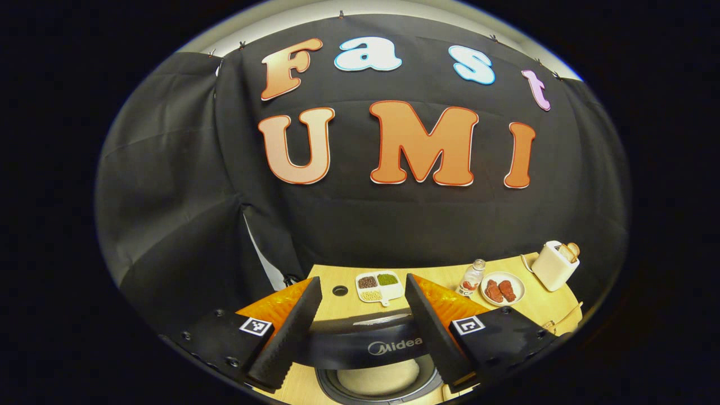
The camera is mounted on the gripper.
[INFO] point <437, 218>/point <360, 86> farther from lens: point <437, 218>
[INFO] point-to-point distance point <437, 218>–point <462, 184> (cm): 16
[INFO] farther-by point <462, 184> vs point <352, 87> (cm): 7
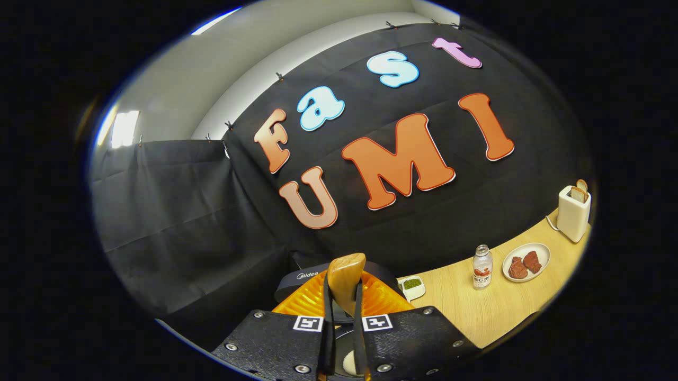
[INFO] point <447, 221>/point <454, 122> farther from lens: point <447, 221>
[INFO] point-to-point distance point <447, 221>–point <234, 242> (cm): 98
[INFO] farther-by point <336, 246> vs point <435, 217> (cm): 23
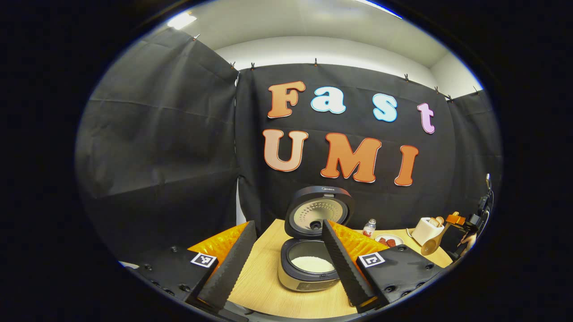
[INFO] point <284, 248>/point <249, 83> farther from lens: point <249, 83>
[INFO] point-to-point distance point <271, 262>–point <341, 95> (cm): 115
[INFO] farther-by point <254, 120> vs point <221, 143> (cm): 15
